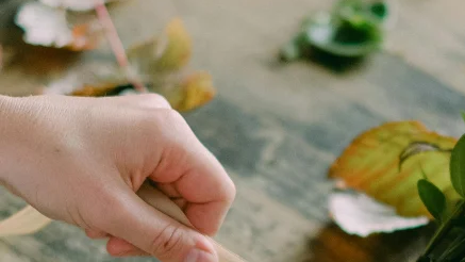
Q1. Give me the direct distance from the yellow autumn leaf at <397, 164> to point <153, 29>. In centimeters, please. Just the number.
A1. 20.1

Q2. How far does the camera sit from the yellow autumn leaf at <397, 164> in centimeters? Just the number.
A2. 84.5

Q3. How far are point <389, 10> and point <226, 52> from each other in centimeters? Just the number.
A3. 11.8

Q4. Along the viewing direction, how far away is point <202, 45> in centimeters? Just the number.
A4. 93.4

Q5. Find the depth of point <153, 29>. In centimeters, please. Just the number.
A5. 93.6

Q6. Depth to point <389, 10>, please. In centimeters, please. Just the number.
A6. 97.0

